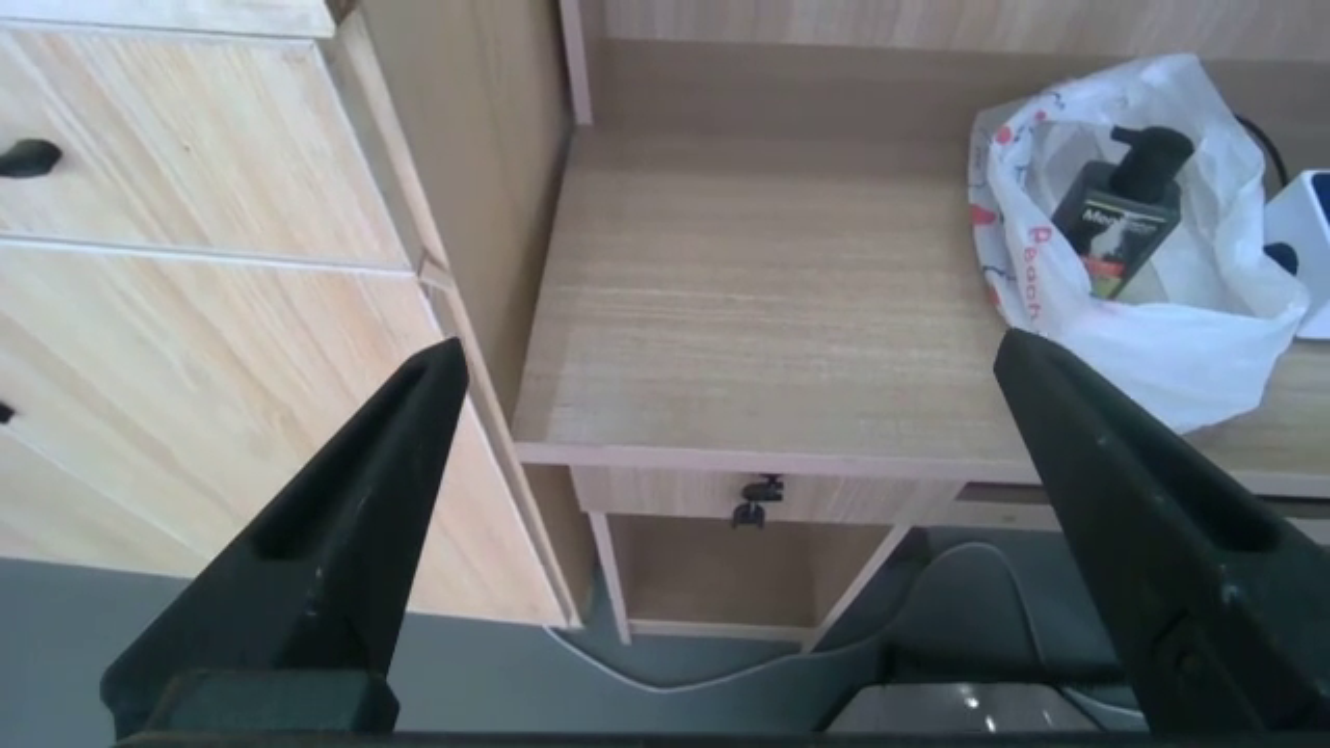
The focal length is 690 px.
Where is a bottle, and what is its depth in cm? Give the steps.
Position in the image: (1119, 208)
Opposite edges: (1083, 170), (1166, 236)
Apparent size = sqrt((1166 - 1083)^2 + (236 - 170)^2) = 106 px
Real size: about 6.8 cm
Distance = focal length * real size / apparent size = 690 * 6.8 / 106 = 44.3 cm
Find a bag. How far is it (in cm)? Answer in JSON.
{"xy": [1185, 343], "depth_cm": 39.7}
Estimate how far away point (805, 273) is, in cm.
53.0
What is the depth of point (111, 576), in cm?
116.0
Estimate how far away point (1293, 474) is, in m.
0.447
